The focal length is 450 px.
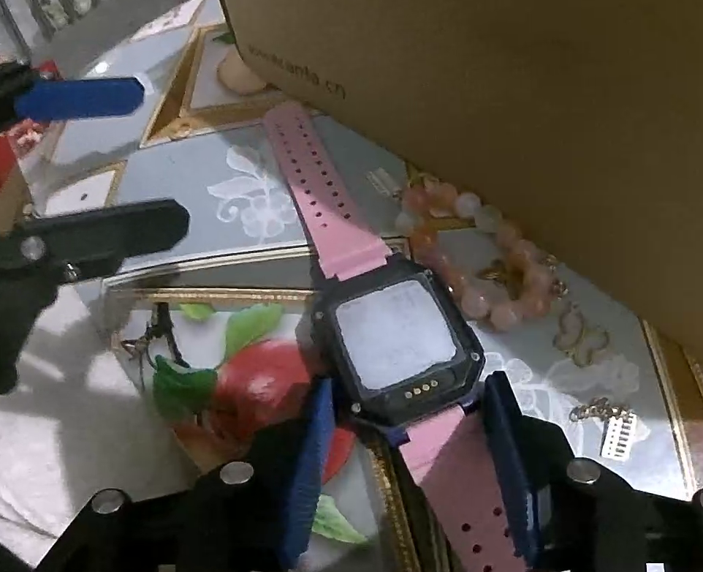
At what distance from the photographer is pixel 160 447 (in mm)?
114

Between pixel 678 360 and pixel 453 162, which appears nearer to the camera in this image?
pixel 678 360

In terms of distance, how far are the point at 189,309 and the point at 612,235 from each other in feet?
0.404

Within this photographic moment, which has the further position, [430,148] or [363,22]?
[430,148]

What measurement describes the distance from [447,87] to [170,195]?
0.361ft

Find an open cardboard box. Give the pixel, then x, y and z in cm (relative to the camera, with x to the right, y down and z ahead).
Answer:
[584,90], at (4.6, -4.0, 7.6)

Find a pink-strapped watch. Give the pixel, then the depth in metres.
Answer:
(394,342), 0.105 metres

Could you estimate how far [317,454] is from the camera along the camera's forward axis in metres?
0.091

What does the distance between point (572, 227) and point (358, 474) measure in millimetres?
85

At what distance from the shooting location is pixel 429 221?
0.446ft

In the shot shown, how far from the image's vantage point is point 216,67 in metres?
0.204

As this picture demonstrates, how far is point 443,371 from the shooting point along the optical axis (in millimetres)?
102

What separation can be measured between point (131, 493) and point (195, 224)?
91 mm

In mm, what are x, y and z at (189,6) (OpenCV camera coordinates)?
(-123, -195, 260)

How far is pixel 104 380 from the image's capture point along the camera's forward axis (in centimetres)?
12.7

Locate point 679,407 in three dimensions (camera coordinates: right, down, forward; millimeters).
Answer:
(87, 34, 94)

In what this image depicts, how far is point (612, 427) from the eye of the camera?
0.096 meters

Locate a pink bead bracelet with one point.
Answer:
(468,257)

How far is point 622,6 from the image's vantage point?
55 millimetres

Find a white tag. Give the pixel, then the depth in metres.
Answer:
(612, 426), 0.096 metres

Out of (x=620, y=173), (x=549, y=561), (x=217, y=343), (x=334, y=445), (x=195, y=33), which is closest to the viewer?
(x=549, y=561)
